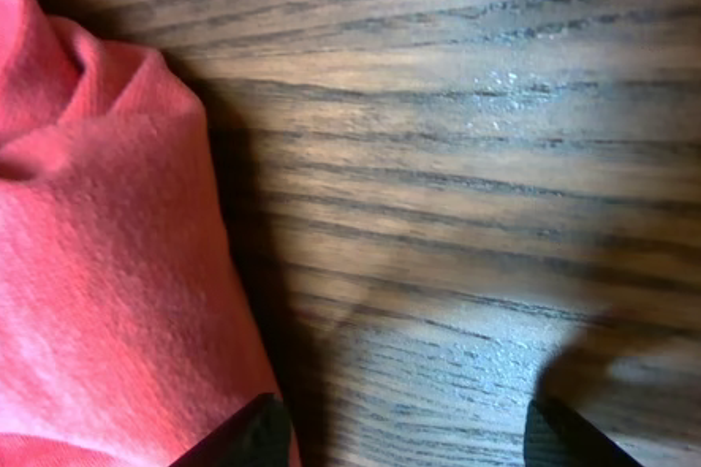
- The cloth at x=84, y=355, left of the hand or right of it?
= left
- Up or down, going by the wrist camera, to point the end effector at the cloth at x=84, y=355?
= up
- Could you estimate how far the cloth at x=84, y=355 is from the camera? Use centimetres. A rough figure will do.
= 9
